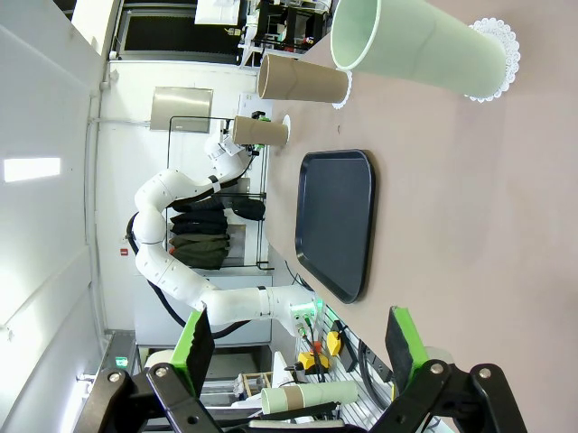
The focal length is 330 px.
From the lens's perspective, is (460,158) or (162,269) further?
(162,269)

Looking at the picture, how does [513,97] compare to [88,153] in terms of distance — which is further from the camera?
[88,153]

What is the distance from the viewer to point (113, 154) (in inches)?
151.07

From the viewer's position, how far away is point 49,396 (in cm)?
216.9

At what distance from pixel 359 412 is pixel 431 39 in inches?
34.15

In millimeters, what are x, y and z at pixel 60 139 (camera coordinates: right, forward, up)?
(-2296, 2617, 902)

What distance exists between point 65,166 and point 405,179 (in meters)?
3.564

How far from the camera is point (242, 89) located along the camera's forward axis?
416.2 centimetres

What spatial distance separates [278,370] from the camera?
1303 mm

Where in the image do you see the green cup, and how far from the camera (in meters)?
[411,50], 0.209 meters

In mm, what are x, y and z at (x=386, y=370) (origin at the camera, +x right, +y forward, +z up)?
(210, 655, -309)

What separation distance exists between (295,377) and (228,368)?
4.529 m

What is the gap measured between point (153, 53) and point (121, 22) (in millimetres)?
765

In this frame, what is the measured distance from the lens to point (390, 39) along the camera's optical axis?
0.199m

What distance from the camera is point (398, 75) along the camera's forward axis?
243 mm

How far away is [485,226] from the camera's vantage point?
288 mm

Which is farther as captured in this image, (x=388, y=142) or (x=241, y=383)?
(x=241, y=383)

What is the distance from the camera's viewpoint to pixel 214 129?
13.654 feet
